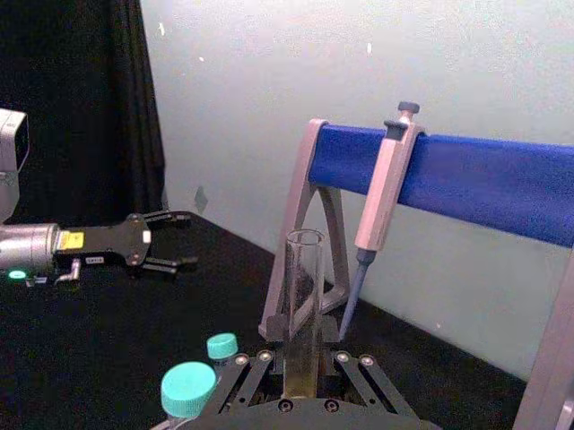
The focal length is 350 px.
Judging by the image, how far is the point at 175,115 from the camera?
2.982 ft

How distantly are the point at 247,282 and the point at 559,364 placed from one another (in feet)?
1.430

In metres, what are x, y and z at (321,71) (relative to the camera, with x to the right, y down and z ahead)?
(0.055, -0.216, 0.528)

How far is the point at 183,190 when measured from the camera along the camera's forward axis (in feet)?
3.175

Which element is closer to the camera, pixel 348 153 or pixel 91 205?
pixel 348 153

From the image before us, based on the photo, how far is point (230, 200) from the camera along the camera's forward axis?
79.6cm

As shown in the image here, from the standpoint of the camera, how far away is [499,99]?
1.189 feet

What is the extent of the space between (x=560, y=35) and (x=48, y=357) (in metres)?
0.632

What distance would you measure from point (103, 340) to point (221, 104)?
503 mm

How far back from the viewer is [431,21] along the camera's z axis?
39.6 cm

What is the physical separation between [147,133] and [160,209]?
22.9cm

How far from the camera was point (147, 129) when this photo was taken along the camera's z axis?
979mm

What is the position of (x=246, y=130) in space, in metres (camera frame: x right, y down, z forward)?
(-0.077, -0.169, 0.701)

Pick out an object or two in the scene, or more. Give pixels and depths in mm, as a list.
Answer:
- tube (303, 296): 134 mm

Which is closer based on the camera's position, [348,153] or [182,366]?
[182,366]

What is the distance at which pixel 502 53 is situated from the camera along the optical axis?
1.154 ft

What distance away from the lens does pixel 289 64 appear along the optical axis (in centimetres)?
57.4

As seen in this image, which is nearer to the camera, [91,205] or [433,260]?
[433,260]
